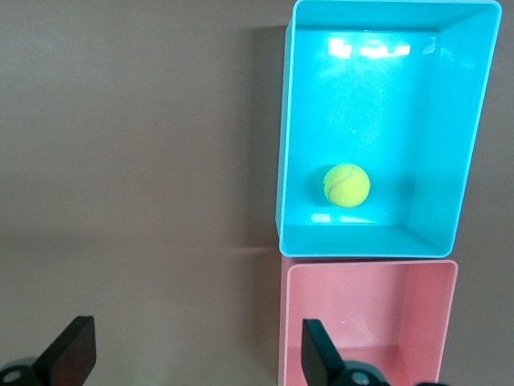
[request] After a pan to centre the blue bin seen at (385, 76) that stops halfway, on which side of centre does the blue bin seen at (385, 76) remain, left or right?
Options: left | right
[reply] right
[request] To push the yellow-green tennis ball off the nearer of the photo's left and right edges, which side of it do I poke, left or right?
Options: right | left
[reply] left
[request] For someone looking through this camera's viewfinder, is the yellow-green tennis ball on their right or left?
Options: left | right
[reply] right
